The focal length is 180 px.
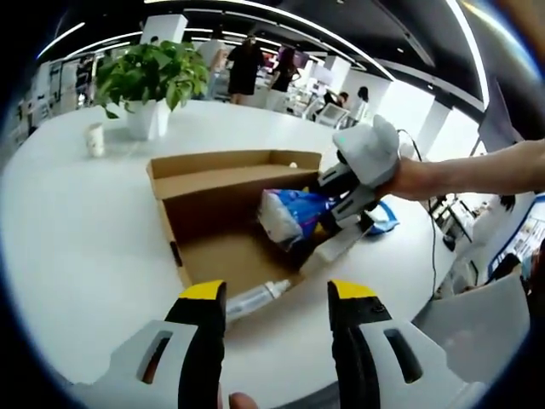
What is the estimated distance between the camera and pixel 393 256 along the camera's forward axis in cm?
36.6

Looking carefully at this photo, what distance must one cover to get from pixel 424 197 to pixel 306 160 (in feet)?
0.821

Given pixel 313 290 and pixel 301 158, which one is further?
pixel 301 158

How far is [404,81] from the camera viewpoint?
3.539m

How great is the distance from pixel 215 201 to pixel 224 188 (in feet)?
0.073

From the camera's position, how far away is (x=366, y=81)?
4.555 meters

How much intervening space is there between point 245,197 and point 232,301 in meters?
0.149

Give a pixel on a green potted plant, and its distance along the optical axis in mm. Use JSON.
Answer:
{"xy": [149, 81], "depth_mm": 275}

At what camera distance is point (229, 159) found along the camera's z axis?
37.9cm

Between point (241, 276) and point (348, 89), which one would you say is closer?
point (241, 276)

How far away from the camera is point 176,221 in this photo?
0.210 metres

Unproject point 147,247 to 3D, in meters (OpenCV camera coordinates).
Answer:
(-0.195, 0.065, 0.212)

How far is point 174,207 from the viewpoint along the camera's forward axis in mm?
194

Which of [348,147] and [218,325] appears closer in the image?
[218,325]

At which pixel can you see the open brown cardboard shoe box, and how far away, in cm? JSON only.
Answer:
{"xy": [213, 192], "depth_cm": 22.2}

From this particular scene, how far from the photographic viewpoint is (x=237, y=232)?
28.9 centimetres

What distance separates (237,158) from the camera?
0.391 m

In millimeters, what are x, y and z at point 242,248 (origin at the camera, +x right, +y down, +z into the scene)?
(-56, 69, 270)

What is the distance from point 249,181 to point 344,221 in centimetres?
14.5

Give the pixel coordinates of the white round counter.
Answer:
(77, 256)
